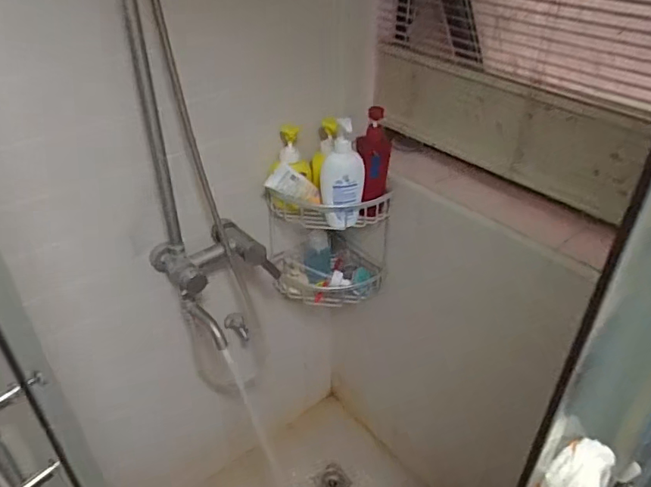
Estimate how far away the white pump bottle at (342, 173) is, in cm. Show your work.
Edge pixels: (346, 117), (339, 230)
Actual size: about 24.5 cm
Apparent size = sqrt((346 - 339)^2 + (230 - 117)^2) = 113 px
Focal length: about 520 px
Distance = focal length * actual size / apparent size = 520 * 24.5 / 113 = 112.7 cm
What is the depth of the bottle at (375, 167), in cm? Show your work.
Edge pixels: (373, 105), (373, 217)
Actual size: about 24.7 cm
Apparent size = 217 - 105 = 112 px
Distance = focal length * actual size / apparent size = 520 * 24.7 / 112 = 114.7 cm
